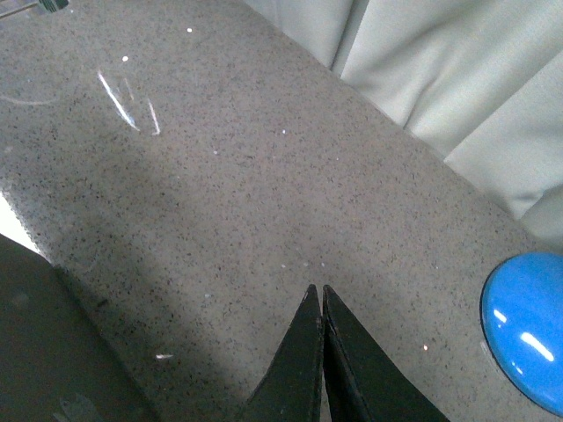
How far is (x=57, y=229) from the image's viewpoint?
1.002 ft

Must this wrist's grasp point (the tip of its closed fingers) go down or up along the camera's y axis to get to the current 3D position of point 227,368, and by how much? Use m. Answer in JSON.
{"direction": "down", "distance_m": 0.095}

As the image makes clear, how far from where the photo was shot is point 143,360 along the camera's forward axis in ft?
0.867

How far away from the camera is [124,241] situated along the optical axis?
0.306 m

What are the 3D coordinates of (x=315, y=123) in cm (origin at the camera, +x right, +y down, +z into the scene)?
(3.7, -10.1, 38.6)

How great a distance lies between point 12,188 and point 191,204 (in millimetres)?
164

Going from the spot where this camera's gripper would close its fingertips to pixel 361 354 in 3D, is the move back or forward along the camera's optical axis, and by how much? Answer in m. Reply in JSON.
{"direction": "back", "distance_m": 0.029}

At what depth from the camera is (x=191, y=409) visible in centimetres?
25.3

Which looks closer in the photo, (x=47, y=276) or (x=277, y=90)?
(x=47, y=276)

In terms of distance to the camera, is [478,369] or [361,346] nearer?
[361,346]

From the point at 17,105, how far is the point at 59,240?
17.1cm

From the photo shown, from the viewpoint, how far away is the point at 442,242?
33.4cm

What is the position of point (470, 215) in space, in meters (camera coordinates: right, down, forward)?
(0.189, 0.000, 0.350)

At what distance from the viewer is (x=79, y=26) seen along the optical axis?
0.424m

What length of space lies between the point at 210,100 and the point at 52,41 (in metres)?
0.207

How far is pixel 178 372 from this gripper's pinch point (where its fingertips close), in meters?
0.207

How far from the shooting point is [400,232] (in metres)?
0.335

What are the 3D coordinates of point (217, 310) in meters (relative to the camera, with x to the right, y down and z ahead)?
(-0.052, 0.078, 0.286)

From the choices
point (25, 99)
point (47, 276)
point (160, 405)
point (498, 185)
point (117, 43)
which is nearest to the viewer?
point (160, 405)

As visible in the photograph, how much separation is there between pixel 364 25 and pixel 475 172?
7.31 inches

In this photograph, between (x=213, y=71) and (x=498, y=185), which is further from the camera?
(x=213, y=71)

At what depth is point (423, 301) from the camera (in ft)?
1.004

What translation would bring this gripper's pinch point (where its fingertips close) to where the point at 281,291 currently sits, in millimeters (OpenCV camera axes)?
(-9, 42, 197)

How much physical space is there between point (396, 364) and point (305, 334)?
241 mm

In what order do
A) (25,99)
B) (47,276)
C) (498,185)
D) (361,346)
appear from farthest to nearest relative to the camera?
(25,99), (498,185), (47,276), (361,346)

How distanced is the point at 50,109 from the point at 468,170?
0.439 meters

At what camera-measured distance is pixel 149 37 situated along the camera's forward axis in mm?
426
